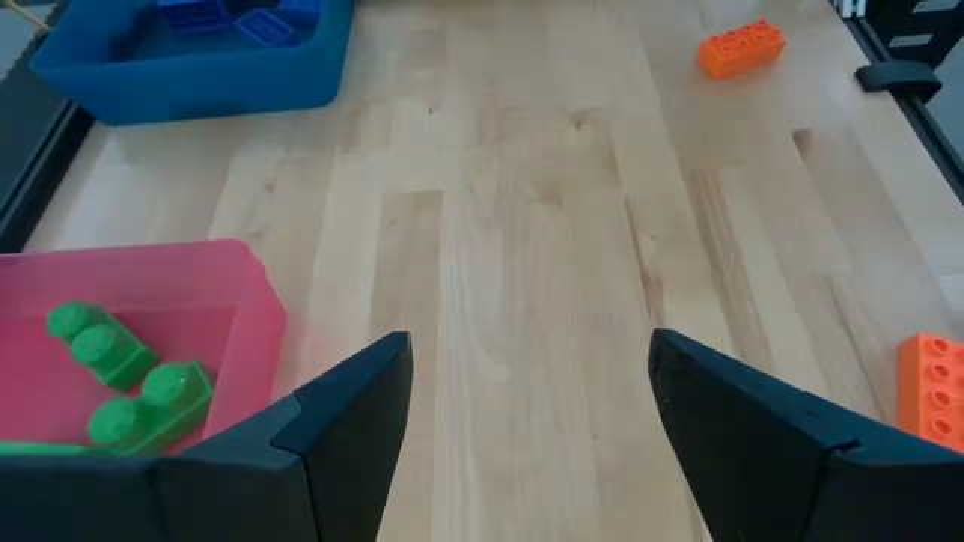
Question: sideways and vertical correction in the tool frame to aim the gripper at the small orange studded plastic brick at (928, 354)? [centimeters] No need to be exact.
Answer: right by 24; down by 8

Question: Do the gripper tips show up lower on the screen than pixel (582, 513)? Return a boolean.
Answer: false

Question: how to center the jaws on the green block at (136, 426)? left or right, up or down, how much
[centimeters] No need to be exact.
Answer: left by 21; down by 12

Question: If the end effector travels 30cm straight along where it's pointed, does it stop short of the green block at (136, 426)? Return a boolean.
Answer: false

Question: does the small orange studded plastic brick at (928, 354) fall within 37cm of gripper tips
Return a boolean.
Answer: true

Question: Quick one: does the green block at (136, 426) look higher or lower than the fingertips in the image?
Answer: lower

